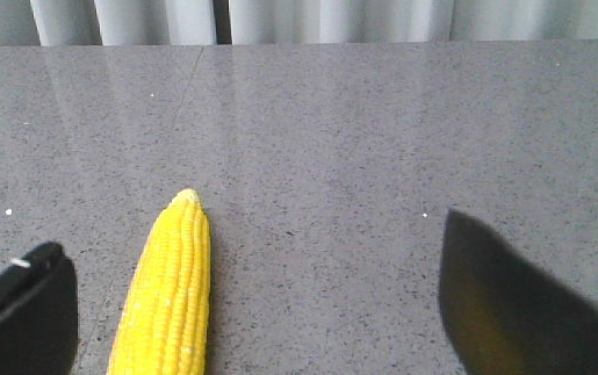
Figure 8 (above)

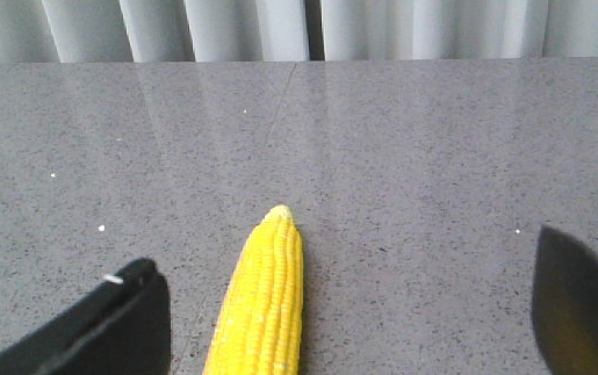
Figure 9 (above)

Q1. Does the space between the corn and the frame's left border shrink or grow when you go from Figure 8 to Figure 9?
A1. grow

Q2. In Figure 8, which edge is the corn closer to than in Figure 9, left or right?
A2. left

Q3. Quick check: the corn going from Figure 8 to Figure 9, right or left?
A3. right

